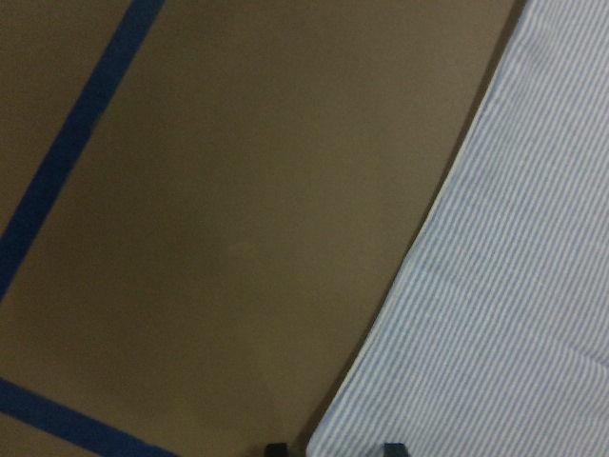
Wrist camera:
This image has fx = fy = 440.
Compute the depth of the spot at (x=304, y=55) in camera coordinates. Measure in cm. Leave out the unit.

16.2

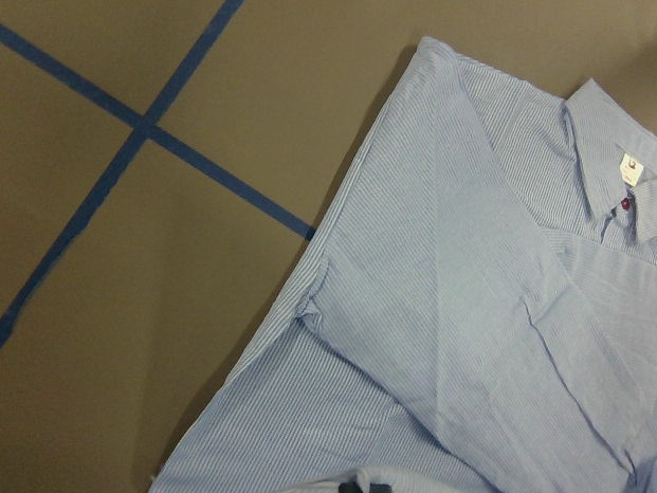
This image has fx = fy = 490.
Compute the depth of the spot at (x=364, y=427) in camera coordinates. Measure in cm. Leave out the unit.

35.2

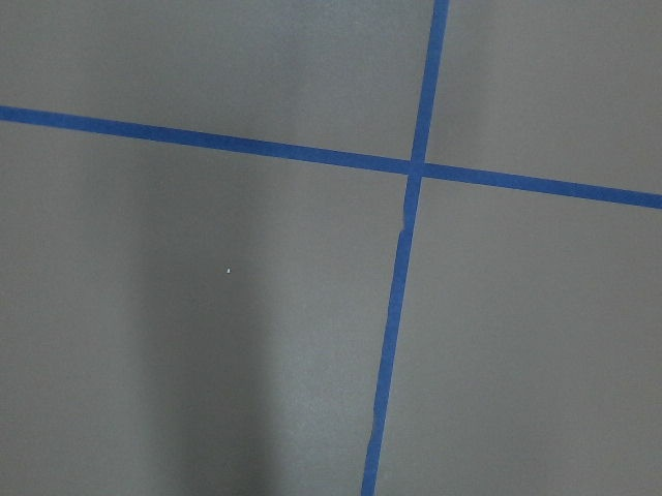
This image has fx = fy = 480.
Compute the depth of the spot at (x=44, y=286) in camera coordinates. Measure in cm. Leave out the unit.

34.4

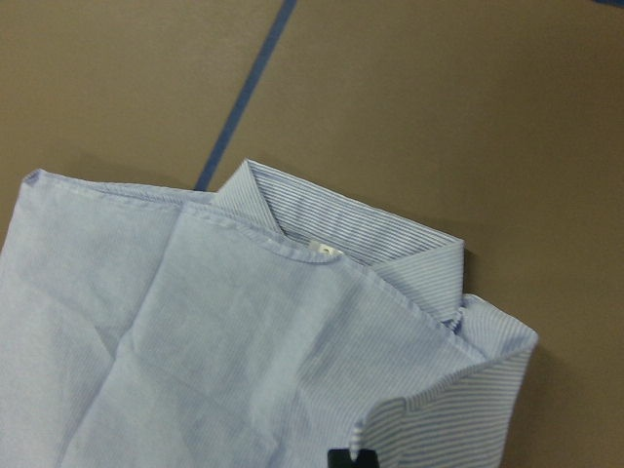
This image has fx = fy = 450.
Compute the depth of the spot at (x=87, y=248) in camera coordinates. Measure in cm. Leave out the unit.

37.3

